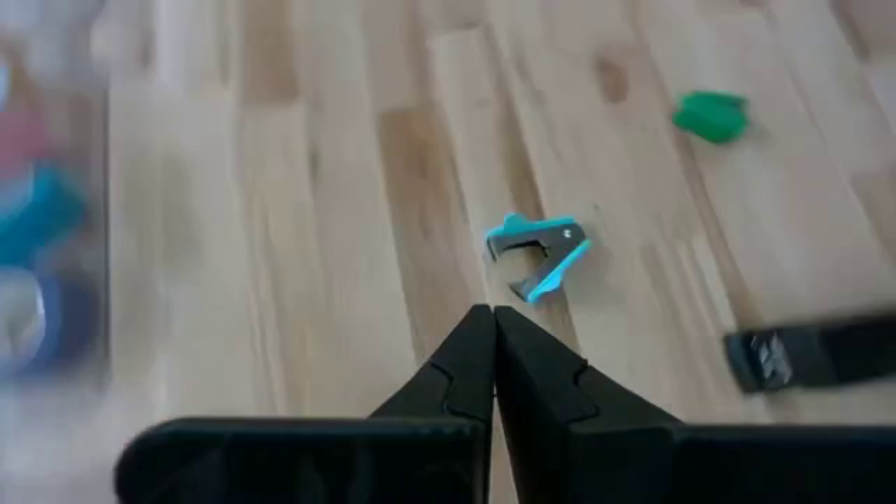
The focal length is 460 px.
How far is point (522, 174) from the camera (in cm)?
27.3
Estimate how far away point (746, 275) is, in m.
0.254
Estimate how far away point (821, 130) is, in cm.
27.7
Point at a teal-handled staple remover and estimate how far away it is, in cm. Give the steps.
Pixel: (555, 235)
Edge pixels: (508, 214), (562, 276)
Size in pixels = sqrt((562 - 508)^2 + (276 - 214)^2) = 82 px
True size ≈ 4.3 cm
Depth = focal length * true size / size in pixels = 460 * 4.3 / 82 = 24.1 cm
